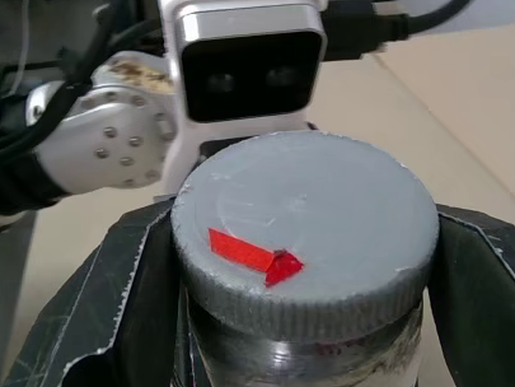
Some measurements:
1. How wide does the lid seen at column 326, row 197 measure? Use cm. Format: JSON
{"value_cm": 4.4}
